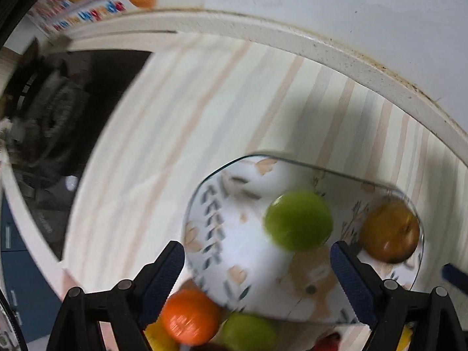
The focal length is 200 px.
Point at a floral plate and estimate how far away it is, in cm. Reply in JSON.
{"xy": [222, 226], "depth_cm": 20.4}
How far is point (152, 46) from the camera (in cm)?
25.4
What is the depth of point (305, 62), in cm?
23.9
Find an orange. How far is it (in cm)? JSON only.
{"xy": [189, 316], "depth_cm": 15.6}
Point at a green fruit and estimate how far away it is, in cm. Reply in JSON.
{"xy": [298, 221], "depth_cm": 15.6}
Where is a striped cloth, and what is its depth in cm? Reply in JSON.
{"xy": [189, 127], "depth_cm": 23.0}
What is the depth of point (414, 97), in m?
0.19
